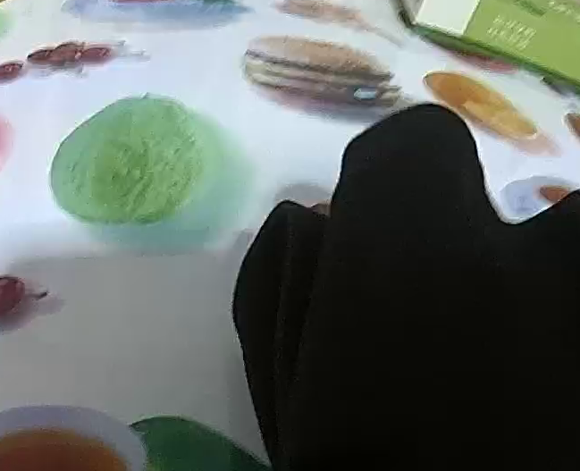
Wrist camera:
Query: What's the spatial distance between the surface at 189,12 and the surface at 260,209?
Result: Approximately 7.7 inches
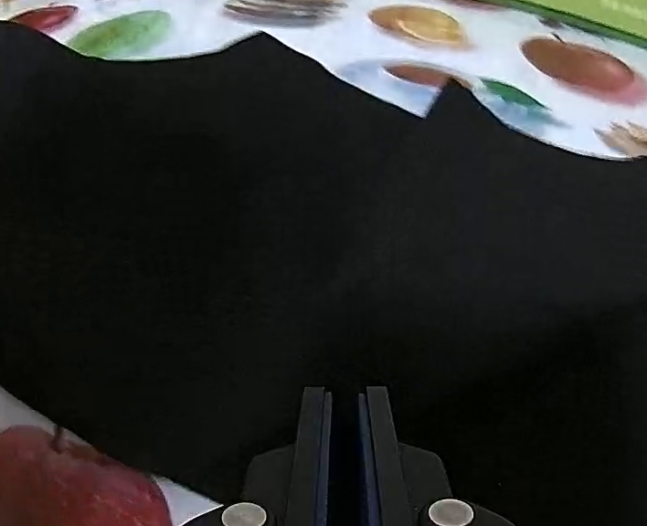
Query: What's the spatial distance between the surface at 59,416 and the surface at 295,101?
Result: Approximately 6.7 inches
